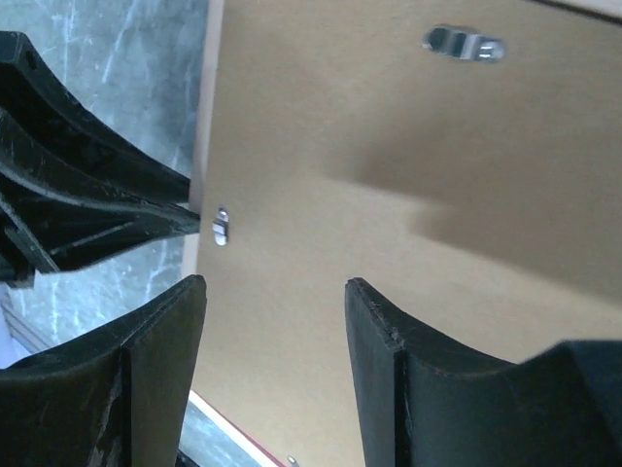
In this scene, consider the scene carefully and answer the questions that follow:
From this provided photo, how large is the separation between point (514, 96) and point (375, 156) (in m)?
0.053

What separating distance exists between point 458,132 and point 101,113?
257 mm

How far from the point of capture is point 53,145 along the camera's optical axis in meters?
0.183

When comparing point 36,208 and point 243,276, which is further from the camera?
point 243,276

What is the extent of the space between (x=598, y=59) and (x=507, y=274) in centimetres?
7.5

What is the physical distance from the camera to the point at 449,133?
0.151 metres

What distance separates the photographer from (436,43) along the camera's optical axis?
0.468 ft

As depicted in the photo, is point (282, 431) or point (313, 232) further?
point (282, 431)

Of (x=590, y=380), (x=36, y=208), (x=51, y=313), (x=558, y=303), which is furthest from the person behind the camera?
(x=51, y=313)

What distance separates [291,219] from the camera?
20.5 centimetres

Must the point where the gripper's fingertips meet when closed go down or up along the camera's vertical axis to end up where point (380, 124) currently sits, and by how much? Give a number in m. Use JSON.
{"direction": "up", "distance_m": 0.060}

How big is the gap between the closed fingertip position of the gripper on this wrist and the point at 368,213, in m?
0.055

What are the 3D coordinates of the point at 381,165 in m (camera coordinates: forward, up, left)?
(0.169, 0.027, -0.028)

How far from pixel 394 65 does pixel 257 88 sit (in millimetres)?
64

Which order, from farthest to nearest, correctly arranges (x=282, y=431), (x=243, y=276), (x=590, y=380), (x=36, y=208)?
(x=282, y=431) > (x=243, y=276) > (x=36, y=208) > (x=590, y=380)

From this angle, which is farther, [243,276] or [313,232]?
[243,276]

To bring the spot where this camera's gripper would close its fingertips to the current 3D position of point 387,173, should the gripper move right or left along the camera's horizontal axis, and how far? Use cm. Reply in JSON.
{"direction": "right", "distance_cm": 4.3}

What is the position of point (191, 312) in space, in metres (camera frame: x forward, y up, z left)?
(0.129, -0.024, 0.037)

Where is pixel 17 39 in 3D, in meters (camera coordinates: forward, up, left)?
(0.163, 0.078, 0.118)

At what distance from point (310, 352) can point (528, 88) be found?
167mm

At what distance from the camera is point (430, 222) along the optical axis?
0.166 meters

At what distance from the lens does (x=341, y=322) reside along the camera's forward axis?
215 mm

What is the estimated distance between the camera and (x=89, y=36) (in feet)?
0.897

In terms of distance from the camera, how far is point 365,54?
158 millimetres

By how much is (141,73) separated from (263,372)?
0.670 ft

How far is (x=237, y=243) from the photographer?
9.16 inches

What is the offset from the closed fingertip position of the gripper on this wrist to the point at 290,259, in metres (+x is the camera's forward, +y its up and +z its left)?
(0.067, 0.005, -0.002)
